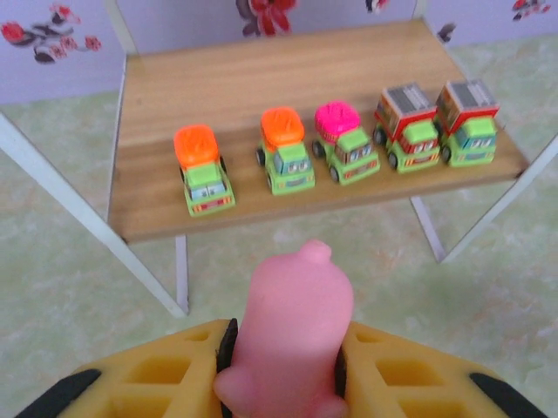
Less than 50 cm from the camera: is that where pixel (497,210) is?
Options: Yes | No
Yes
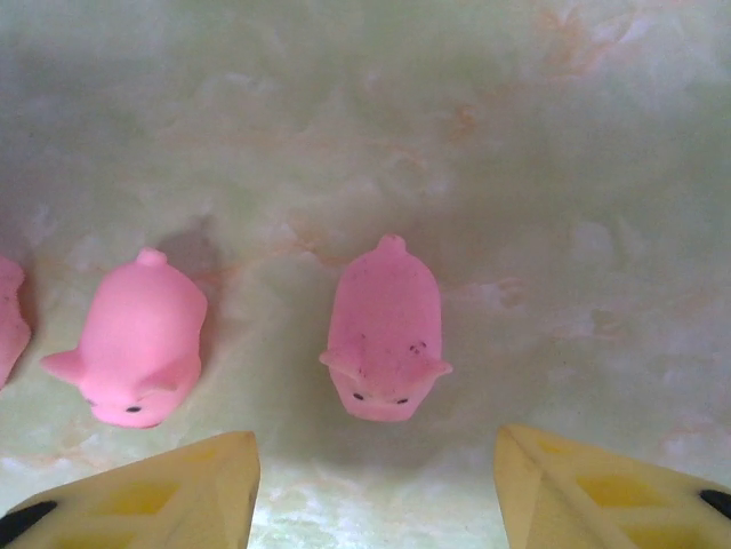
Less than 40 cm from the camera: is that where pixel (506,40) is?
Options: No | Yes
Yes
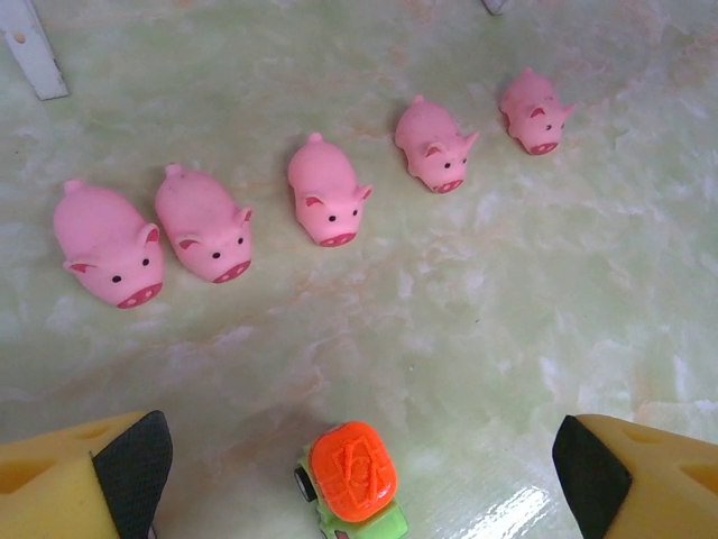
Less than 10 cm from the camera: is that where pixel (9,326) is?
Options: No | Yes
No
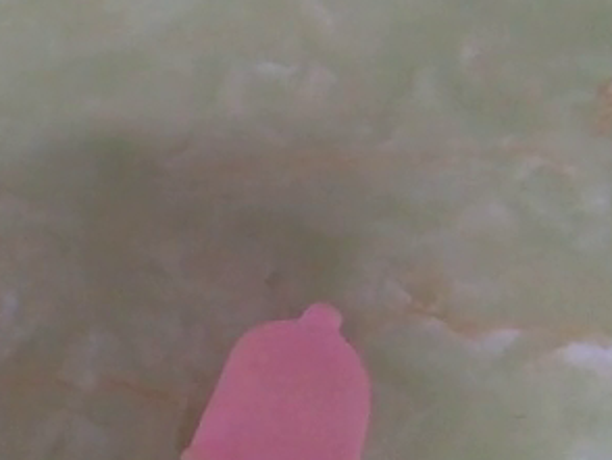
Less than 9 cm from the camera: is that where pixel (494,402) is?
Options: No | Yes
No
